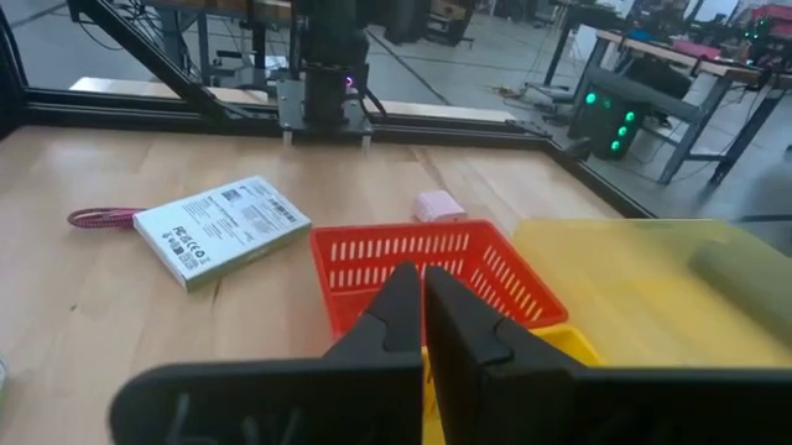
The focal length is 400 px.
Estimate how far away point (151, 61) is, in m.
0.462
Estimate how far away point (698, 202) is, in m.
2.743
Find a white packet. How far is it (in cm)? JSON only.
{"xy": [222, 228], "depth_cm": 33.1}
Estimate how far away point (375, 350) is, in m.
0.062
